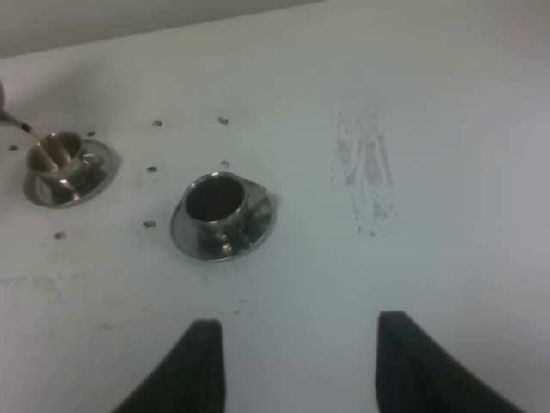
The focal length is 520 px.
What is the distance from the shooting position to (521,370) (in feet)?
1.15

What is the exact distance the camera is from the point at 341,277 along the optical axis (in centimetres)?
41.8

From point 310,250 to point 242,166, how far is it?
12.6cm

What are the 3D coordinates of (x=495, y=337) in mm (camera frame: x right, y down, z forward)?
(156, 90, 368)

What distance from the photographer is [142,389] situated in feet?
0.29

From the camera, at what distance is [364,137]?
51.4 centimetres

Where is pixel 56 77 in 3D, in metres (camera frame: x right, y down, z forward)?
(-0.280, -0.171, 0.674)

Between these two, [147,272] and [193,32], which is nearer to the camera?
[147,272]

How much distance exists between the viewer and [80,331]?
1.396 ft

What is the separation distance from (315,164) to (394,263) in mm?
133

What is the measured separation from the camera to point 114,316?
1.410 ft

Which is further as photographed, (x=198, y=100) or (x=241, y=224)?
(x=198, y=100)

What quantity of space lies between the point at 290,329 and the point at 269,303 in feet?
0.09

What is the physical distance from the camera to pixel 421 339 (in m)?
0.10

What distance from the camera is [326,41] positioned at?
2.059 ft

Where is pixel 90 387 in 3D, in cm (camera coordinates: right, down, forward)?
(-13.8, 13.3, 39.3)

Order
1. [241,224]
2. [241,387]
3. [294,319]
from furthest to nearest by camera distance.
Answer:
[241,224] > [294,319] > [241,387]

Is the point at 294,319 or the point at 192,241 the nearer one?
the point at 294,319

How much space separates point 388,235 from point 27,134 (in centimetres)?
43.2

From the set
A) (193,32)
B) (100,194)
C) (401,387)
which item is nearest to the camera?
(401,387)

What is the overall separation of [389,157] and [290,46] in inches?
8.84

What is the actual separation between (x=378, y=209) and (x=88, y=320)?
0.26 meters

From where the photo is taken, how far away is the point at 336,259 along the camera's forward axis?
1.408ft
